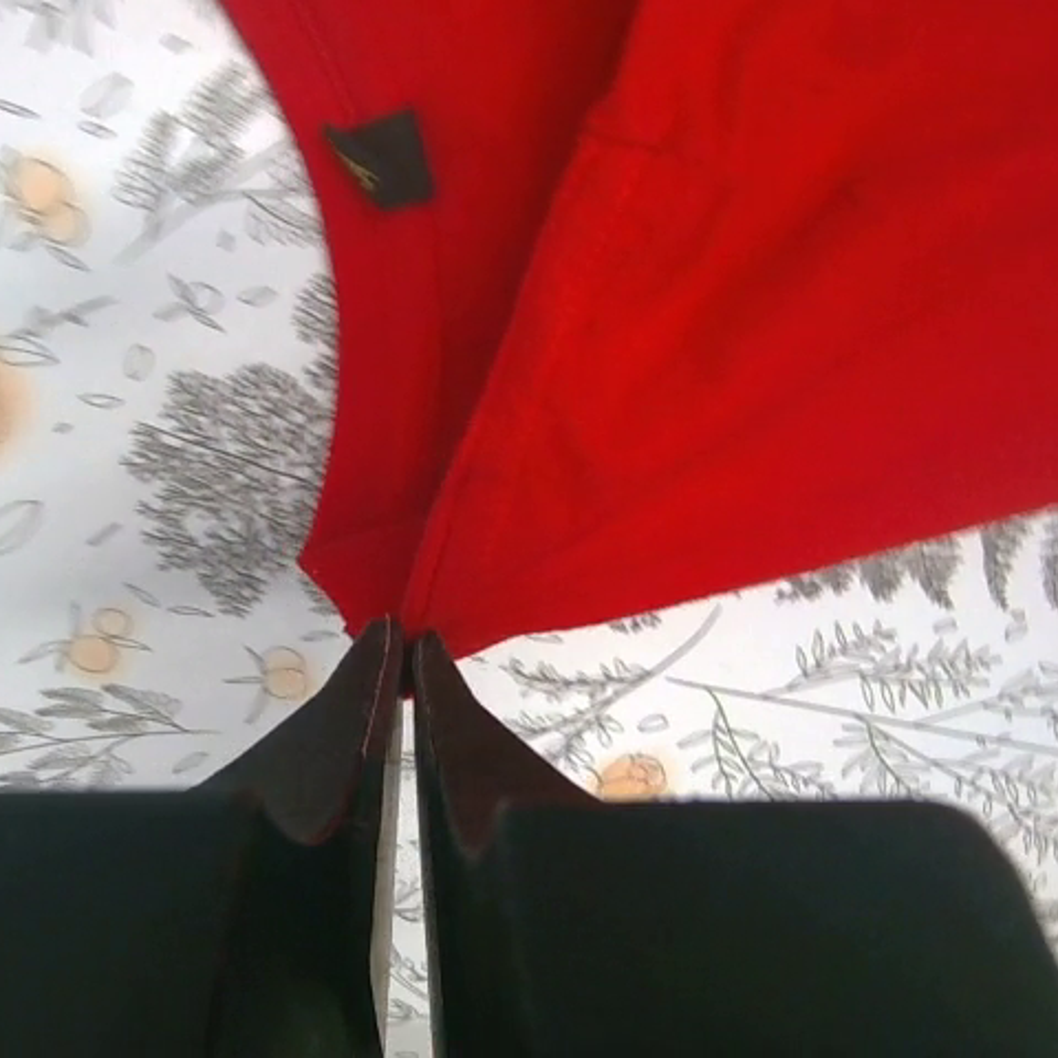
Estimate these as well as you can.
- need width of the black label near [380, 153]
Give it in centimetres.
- 1.5 centimetres, roughly.
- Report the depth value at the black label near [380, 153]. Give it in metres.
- I'd estimate 0.162 metres.
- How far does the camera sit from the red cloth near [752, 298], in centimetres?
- I'd estimate 17.2 centimetres.
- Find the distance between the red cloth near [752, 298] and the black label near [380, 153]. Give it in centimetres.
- approx 7.9 centimetres
